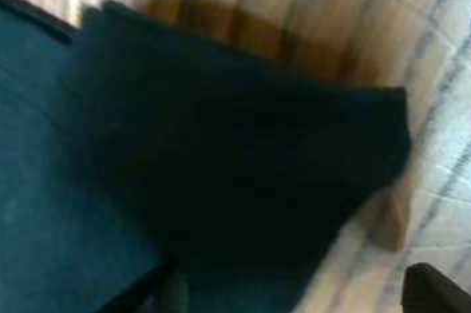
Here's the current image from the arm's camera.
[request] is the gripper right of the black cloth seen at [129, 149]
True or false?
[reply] True
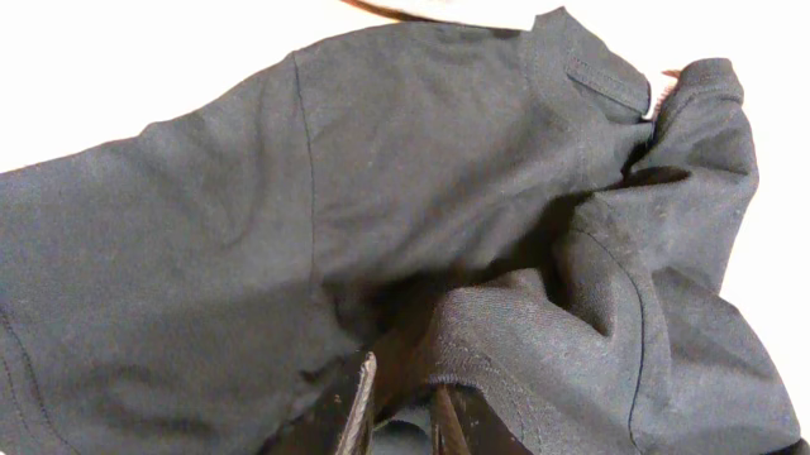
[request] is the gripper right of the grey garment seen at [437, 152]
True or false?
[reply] False
